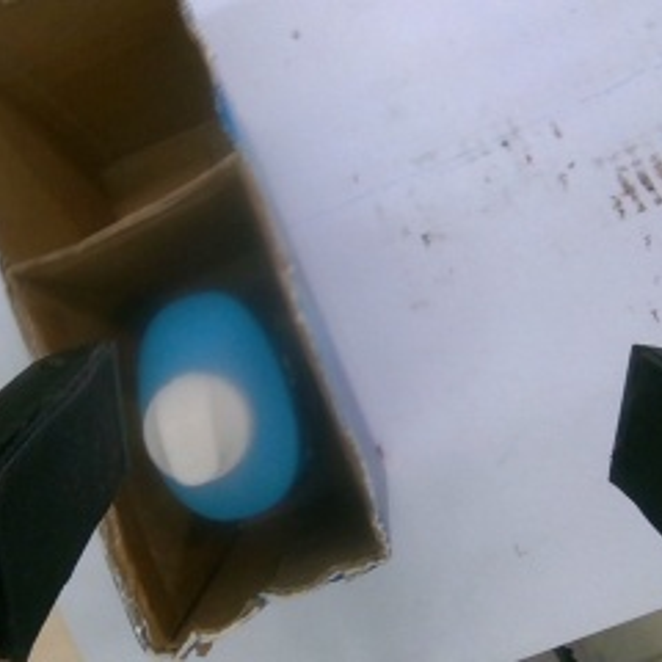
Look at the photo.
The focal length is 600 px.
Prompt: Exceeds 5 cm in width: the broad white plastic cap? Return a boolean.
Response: False

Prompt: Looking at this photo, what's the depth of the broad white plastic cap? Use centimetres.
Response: 17.4 cm

